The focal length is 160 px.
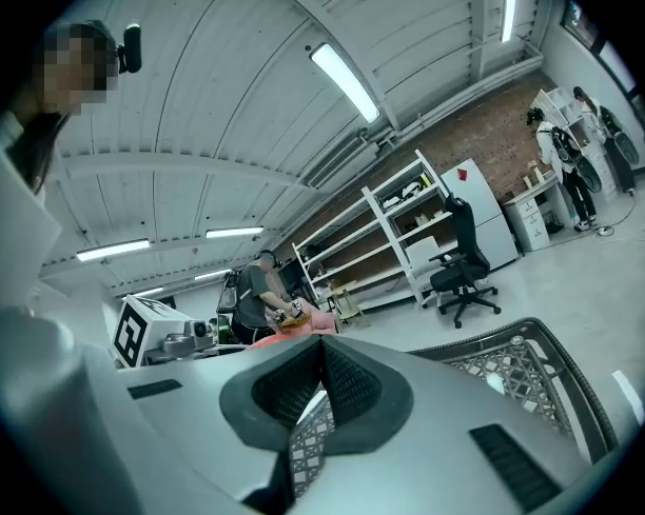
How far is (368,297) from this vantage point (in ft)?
10.992

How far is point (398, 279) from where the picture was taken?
292.3cm

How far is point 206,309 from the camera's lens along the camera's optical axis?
449.9cm

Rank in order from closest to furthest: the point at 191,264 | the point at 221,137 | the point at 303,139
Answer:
1. the point at 221,137
2. the point at 303,139
3. the point at 191,264

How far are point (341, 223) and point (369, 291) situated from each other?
1.560m

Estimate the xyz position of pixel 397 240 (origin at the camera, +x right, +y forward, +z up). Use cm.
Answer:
(112.0, 223.9, 25.0)

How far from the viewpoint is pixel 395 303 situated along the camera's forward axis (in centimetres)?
265.0

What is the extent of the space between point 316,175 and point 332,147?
0.546 metres

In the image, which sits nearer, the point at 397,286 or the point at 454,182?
the point at 454,182

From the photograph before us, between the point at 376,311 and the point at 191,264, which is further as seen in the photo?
the point at 191,264

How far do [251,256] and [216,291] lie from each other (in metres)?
1.787

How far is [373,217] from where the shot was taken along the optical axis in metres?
3.031

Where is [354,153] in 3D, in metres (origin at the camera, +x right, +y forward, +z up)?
(0.536, 2.340, 1.728)

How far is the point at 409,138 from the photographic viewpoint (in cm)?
222.4

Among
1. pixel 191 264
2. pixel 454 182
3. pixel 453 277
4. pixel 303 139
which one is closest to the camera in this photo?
pixel 453 277

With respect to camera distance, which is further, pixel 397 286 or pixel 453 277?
pixel 397 286

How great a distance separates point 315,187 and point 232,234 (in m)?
1.871

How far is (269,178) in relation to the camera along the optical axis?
225.9 cm

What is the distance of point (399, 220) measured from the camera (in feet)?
8.913

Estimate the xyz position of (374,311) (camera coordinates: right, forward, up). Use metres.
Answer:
(0.985, 2.848, -1.014)

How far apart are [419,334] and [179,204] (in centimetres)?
376.1

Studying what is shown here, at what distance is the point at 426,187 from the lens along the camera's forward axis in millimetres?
2072

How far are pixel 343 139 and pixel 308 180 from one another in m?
0.953
